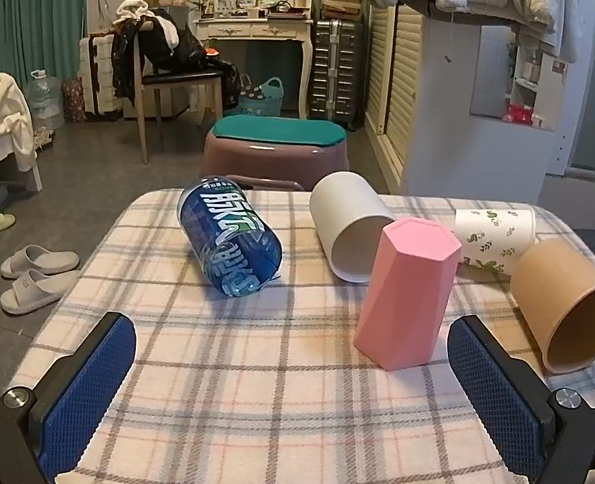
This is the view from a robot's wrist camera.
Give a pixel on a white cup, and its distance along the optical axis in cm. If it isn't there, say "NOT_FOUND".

(352,231), 31.5 centimeters

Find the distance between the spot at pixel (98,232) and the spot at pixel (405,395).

134.0 centimeters

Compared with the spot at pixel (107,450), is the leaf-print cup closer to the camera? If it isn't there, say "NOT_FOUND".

no

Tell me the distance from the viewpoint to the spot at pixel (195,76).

164.1 centimeters

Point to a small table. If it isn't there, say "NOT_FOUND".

(242,405)

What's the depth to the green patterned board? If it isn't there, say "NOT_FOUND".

NOT_FOUND

